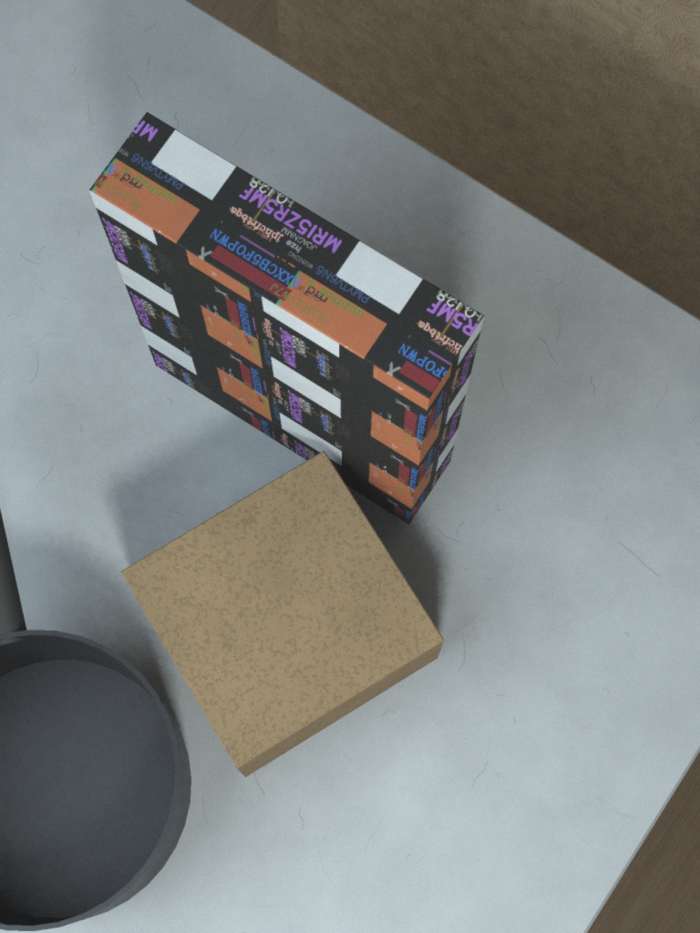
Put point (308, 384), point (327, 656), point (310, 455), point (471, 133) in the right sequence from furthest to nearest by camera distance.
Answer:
point (471, 133), point (310, 455), point (327, 656), point (308, 384)

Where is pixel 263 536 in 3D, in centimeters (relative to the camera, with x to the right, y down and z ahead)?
(-5.2, 4.2, 98.7)

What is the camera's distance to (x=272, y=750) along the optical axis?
97.5 cm

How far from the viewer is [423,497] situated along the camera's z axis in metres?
1.053

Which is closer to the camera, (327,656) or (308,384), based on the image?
(308,384)

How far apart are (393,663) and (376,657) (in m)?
0.010

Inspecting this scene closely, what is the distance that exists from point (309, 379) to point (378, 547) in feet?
0.450

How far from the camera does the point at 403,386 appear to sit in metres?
0.802

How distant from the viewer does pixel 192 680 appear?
0.966m

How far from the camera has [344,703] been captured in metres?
0.972

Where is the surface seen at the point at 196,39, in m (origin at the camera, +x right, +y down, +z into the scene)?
(-0.108, -0.301, 1.160)

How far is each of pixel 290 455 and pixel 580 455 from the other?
0.191 m

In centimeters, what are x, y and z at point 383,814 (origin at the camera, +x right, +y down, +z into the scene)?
(2.1, 21.7, 102.9)

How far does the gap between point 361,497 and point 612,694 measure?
0.205 m

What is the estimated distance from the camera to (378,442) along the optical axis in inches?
36.52

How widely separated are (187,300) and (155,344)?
0.150 m

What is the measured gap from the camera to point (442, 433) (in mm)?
939

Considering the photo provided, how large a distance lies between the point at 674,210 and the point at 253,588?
2.791ft

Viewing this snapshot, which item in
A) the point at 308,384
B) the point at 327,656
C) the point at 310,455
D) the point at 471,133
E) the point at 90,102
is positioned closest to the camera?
the point at 308,384

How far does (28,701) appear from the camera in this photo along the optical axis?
1.042m

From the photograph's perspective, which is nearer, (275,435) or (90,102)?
(275,435)

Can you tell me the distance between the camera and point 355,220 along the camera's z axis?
3.695 ft
